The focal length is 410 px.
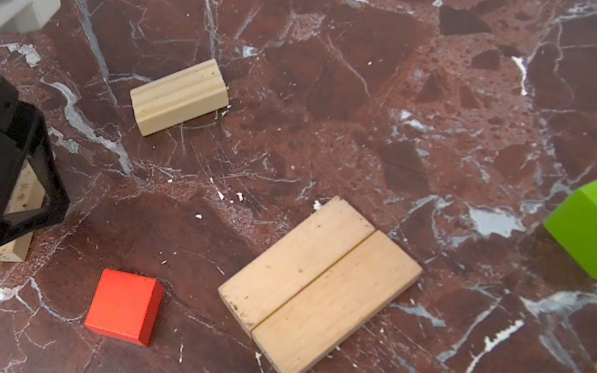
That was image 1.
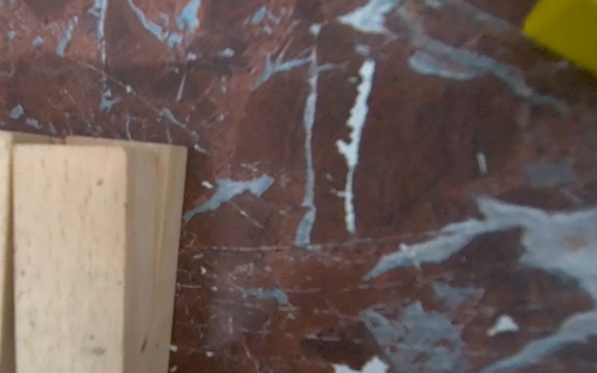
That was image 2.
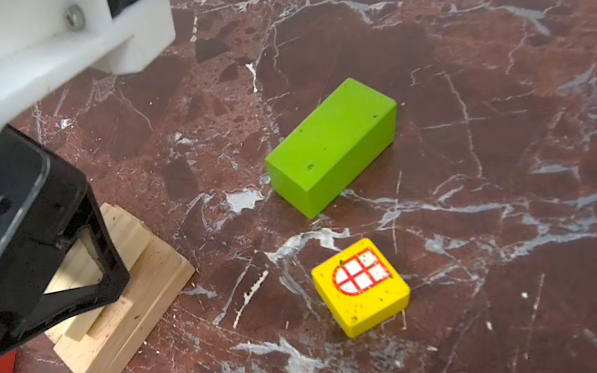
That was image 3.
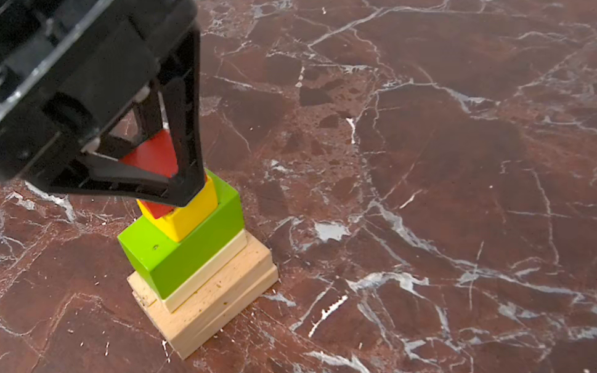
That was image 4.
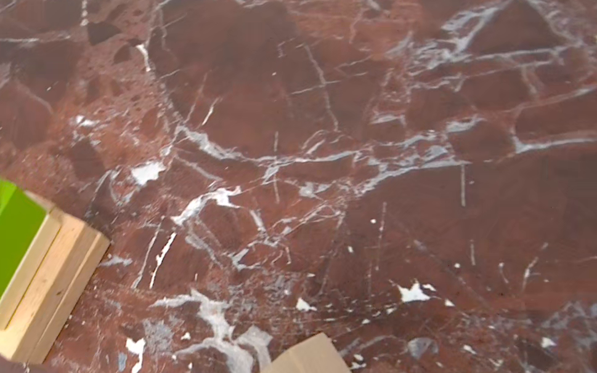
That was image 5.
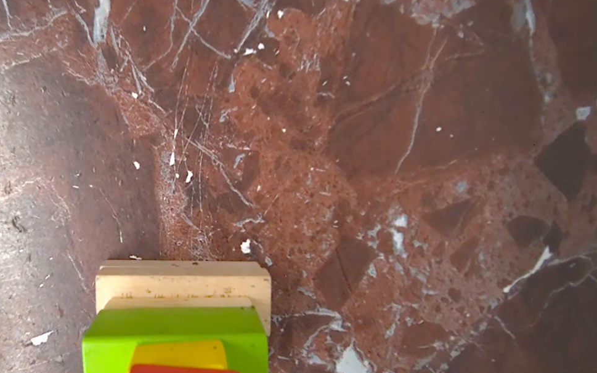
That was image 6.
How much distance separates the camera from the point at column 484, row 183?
0.229 m

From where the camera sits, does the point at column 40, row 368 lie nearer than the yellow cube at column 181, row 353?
No

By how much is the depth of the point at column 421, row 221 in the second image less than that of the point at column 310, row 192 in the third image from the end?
0.213 m

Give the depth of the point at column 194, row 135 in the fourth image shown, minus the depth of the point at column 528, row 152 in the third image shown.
-0.088 m

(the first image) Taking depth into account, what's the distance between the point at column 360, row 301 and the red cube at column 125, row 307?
0.109 m

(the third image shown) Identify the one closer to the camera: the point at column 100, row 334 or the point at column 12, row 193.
The point at column 12, row 193

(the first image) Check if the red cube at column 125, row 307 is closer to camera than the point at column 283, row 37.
Yes

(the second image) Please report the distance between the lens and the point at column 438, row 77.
0.095 m

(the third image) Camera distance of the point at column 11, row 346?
0.114 m

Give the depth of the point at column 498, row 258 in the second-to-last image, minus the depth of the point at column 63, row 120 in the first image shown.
-0.040 m

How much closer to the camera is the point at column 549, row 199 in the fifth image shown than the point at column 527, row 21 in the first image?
0.061 m

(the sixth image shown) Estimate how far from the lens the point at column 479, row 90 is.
0.226 m

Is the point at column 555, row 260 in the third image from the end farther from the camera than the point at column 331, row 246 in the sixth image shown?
Yes

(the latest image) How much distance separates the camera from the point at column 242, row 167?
0.201 m

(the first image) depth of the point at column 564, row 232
0.225 m

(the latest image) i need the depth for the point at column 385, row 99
0.216 m

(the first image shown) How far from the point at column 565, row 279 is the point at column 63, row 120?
0.293 m

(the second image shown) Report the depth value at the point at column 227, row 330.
0.098 m

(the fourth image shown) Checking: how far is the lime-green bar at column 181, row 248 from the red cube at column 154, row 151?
0.049 m

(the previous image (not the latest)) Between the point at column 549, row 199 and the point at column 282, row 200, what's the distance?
0.123 m

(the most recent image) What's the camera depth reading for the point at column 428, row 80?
0.220 m

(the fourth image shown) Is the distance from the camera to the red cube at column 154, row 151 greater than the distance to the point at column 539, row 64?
No

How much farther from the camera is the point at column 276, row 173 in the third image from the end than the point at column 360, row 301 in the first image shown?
0.127 m

